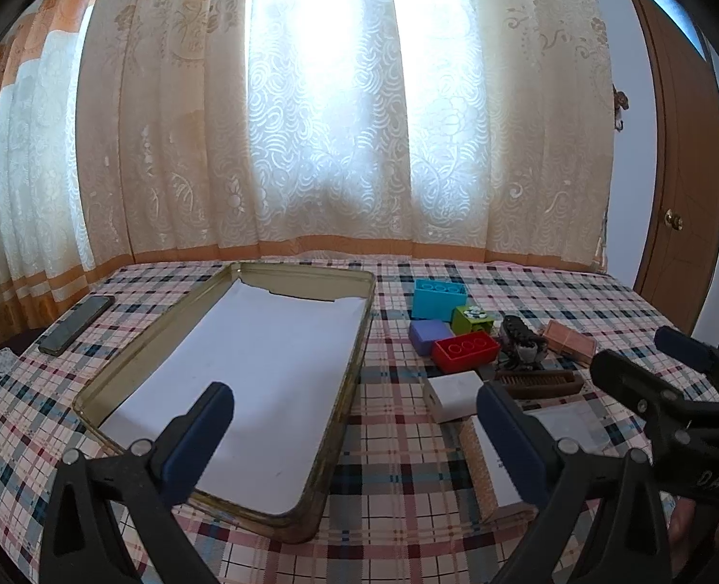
> Which of the spot at pixel (572,352) and the spot at pixel (342,83) is at the greater distance from the camera?
[A] the spot at pixel (342,83) [B] the spot at pixel (572,352)
[A]
> closer to camera: the spot at pixel (243,500) or the spot at pixel (437,239)?
[A] the spot at pixel (437,239) [B] the spot at pixel (243,500)
[B]
> Which is further into the scene, the spot at pixel (302,311) or the spot at pixel (506,180)?
[A] the spot at pixel (506,180) [B] the spot at pixel (302,311)
[A]
> Range to the spot at pixel (168,150)?
[A] 804mm [B] 409mm [C] 573mm [D] 292mm
[B]
